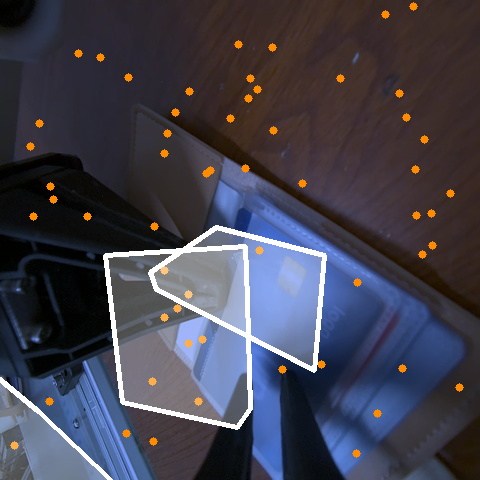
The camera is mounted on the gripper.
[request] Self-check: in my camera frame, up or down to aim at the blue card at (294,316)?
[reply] Up.
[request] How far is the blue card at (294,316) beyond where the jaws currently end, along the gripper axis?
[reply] 0.014 m.
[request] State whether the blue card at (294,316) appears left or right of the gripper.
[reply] Right.
